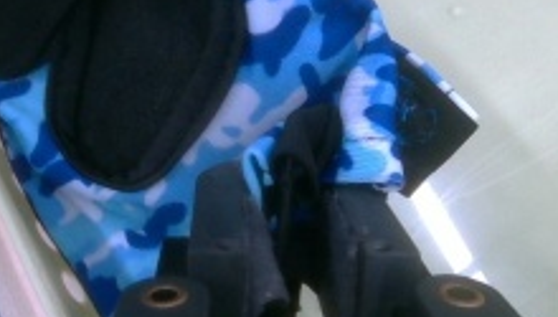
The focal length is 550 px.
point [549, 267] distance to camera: 16 centimeters
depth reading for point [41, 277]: 17 centimeters
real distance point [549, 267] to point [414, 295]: 11 centimeters
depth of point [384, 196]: 8 centimeters
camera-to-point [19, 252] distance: 17 centimeters
